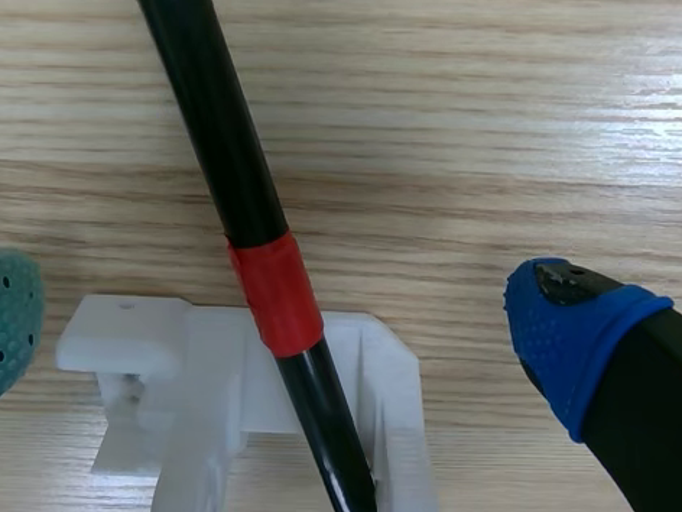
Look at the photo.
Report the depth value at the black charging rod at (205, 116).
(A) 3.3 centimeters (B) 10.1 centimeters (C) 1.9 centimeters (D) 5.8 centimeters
(B) 10.1 centimeters
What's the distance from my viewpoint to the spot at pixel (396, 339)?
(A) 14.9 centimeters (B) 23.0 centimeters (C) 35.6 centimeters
(A) 14.9 centimeters
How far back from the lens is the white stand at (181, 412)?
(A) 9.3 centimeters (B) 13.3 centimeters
(B) 13.3 centimeters
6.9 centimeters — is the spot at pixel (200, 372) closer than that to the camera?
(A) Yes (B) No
(B) No
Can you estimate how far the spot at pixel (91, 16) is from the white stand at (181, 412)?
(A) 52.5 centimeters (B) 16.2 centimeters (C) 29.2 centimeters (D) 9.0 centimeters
(D) 9.0 centimeters
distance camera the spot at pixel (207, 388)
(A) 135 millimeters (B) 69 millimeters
(A) 135 millimeters
